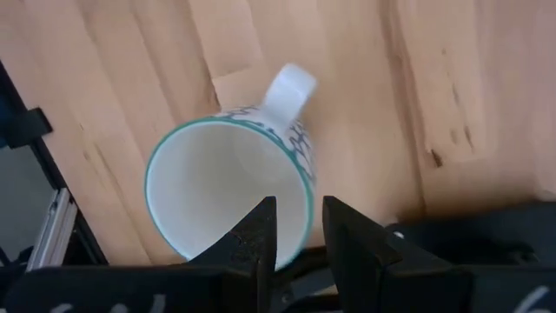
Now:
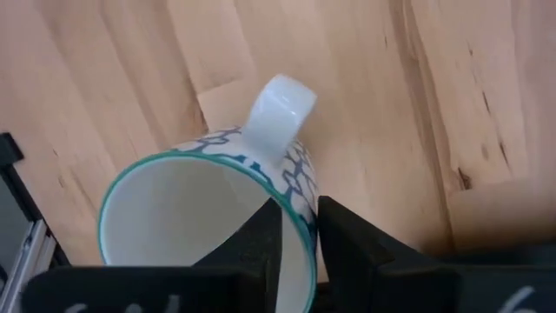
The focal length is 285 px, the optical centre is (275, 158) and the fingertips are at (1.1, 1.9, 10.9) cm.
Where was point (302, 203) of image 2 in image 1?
[304, 162]
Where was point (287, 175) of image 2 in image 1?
[293, 140]
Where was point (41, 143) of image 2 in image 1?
[69, 119]
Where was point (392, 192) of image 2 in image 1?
[375, 168]
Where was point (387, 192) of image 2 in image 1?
[371, 167]
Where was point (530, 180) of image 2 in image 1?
[488, 160]
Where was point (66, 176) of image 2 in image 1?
[90, 149]
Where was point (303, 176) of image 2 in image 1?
[304, 144]
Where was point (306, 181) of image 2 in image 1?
[306, 148]
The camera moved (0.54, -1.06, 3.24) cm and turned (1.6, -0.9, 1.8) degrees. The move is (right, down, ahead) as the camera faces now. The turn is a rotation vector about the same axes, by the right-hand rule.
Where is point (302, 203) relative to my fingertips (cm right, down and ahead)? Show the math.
Match in image 1: (304, 162)
Lens distortion: small
With the camera's turn undone = (304, 162) rotated by (-1.6, 0.9, -1.8) degrees = (309, 169)
Shift in y = 169 - 203 = -34 px
Pixels from centre = 169 - 158 = 11 px
Depth = (focal length * move down - pixels from centre * move ahead) / shift = (285 * (-1.06) - 11 * 3.24) / (-34) = (-302.1 - 35.64) / (-34) = -337.74 / (-34) = 9.9 cm
Right of the camera = (x - centre x) * depth / focal length = (302 - 275) * 9.9 / 285 = 0.9 cm
Down from the camera = (y - centre y) * depth / focal length = (203 - 158) * 9.9 / 285 = 1.6 cm
Offset = (right, down, depth) - fingertips = (0.9, 1.6, 9.9) - (1.1, 1.9, 10.9) = (-0.2, -0.3, -1.0) cm
Between the fingers? yes
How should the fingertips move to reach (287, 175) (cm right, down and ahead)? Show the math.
Match in image 1: (293, 140)
Lens distortion: small
With the camera's turn undone = (293, 140) rotated by (-1.6, 0.9, -1.8) degrees = (297, 147)
Shift in y = 147 - 175 = -28 px
Pixels from centre = 147 - 158 = -11 px
Depth = (focal length * move down - pixels from centre * move ahead) / shift = (285 * (-1.06) - (-11) * 3.24) / (-28) = (-302.1 - (-35.64)) / (-28) = -266.46 / (-28) = 9.5 cm
Right of the camera = (x - centre x) * depth / focal length = (287 - 275) * 9.5 / 285 = 0.4 cm
Down from the camera = (y - centre y) * depth / focal length = (175 - 158) * 9.5 / 285 = 0.6 cm
Offset = (right, down, depth) - fingertips = (0.4, 0.6, 9.5) - (1.1, 1.9, 10.9) = (-0.7, -1.3, -1.4) cm
Between the fingers? maybe
